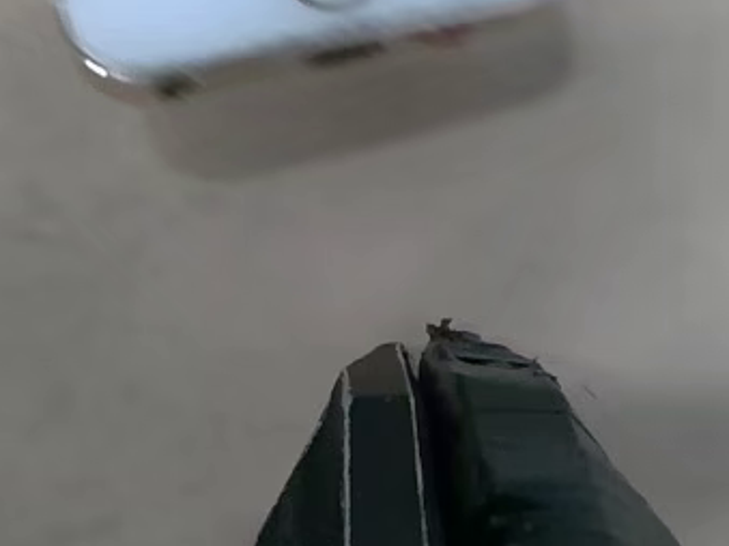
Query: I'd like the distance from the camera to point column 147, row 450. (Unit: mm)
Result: 97 mm
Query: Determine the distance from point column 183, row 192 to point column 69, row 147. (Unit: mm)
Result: 15 mm
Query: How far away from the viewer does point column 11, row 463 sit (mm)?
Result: 96 mm
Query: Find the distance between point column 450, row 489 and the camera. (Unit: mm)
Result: 70 mm
